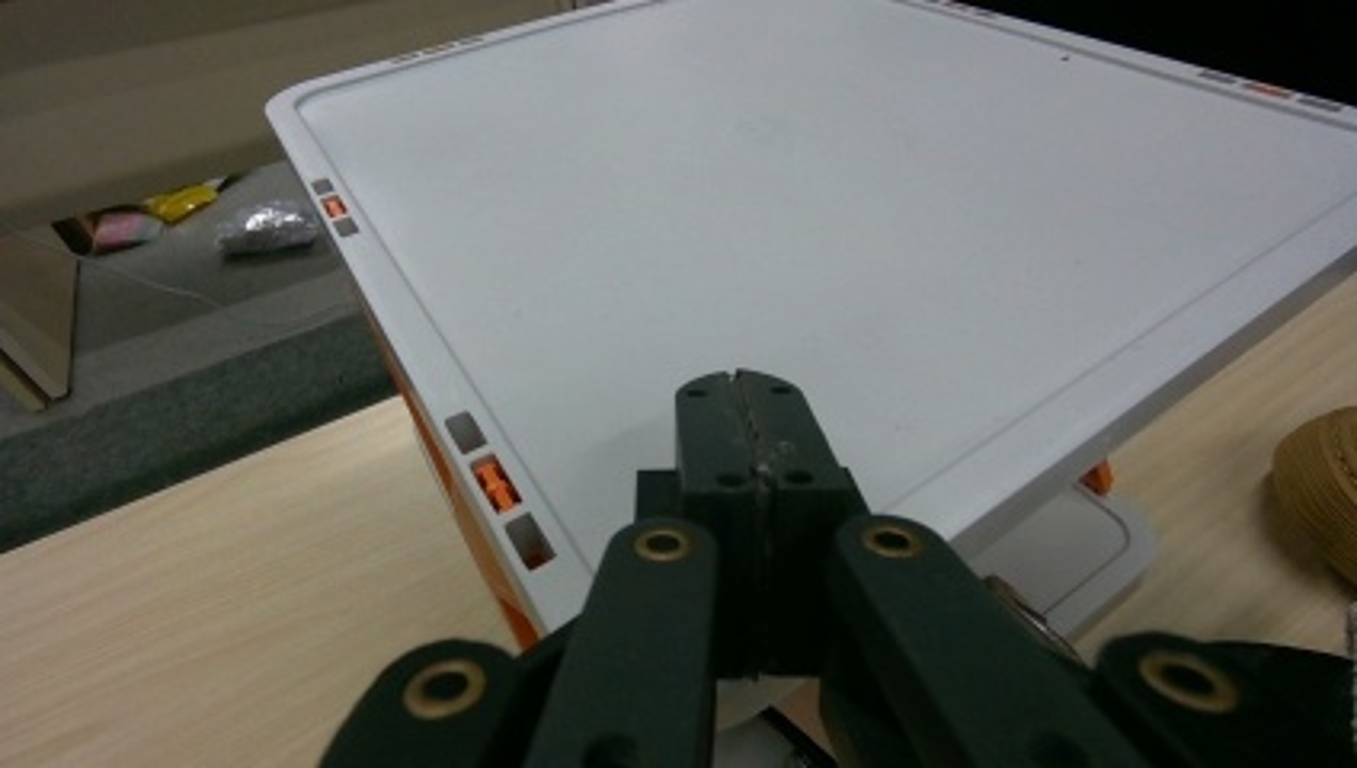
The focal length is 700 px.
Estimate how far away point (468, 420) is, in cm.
12.1
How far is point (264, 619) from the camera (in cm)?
28.5
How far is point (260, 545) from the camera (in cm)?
31.2
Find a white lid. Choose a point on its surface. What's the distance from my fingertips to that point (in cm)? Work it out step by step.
Where the fingertips would meet: pixel (736, 430), depth: about 11.4 cm
White lid: pixel (833, 241), depth: about 15.8 cm
Forward = object depth - fingertip depth = 15.8 - 11.4 = 4.4 cm
Right of the fingertips: about 2.6 cm
Down from the fingertips: about -4.0 cm
Distance = sqrt(forward^2 + right^2 + down^2) = sqrt(4.4^2 + 2.6^2 + (-4.0)^2) = 6.5 cm
